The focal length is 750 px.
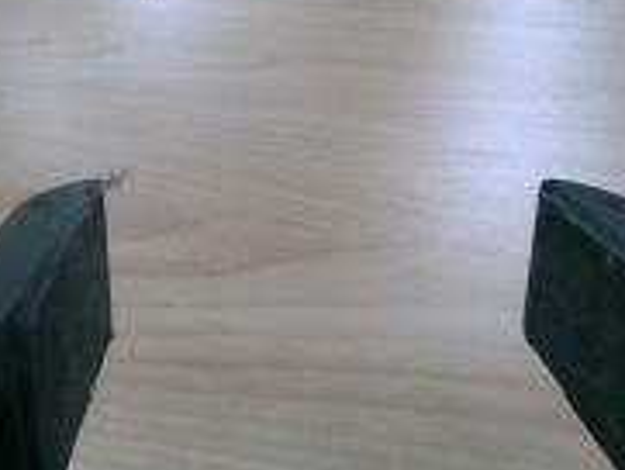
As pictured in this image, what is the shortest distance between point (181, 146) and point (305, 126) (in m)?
0.04

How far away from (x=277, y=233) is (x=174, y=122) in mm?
69

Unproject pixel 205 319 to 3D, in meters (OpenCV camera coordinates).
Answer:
(-0.027, 0.021, 0.190)

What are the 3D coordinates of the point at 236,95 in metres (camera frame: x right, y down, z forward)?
(-0.028, -0.051, 0.272)

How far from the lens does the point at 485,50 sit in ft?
0.98

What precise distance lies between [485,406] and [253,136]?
0.398 feet

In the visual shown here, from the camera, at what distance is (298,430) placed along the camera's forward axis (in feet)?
0.54

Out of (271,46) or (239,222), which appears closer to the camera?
(239,222)

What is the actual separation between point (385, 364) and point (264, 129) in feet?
0.35

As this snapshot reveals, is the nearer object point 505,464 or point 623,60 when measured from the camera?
point 505,464

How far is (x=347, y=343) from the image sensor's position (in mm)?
184

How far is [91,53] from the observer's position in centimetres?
29.6

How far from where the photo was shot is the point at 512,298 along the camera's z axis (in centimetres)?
19.6

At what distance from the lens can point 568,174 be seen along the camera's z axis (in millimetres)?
237

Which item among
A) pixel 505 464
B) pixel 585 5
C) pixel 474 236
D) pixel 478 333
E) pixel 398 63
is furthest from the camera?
pixel 585 5

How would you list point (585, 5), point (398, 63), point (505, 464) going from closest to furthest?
point (505, 464) < point (398, 63) < point (585, 5)

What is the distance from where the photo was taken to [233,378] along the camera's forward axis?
0.18 m

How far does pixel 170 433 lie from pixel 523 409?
78 millimetres

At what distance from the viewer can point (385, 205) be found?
22.4cm

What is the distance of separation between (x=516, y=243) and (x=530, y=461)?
0.07 metres

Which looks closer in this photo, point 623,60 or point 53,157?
point 53,157

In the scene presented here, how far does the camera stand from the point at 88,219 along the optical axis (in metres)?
0.09

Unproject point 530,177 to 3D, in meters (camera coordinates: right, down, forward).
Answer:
(0.066, -0.018, 0.235)
